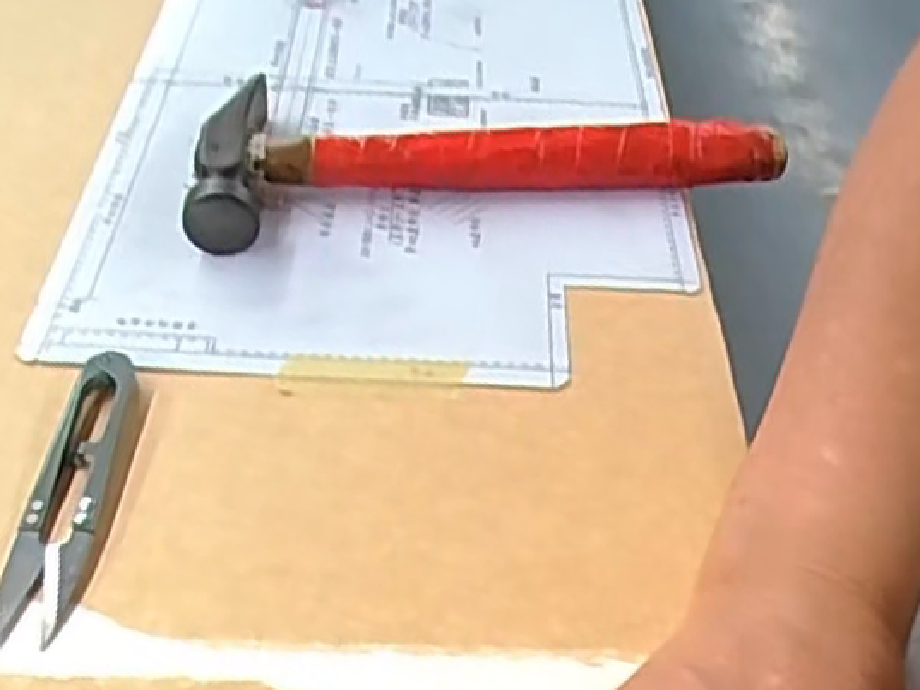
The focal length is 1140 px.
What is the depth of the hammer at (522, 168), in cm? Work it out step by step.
Edge pixels: (180, 214), (778, 134)
Real size across the view ~ 25.8 cm
Apparent size = sqrt((778 - 180)**2 + (214 - 134)**2) = 603 px
Distance from the camera = focal length * real size / apparent size = 1140 * 25.8 / 603 = 48.8 cm
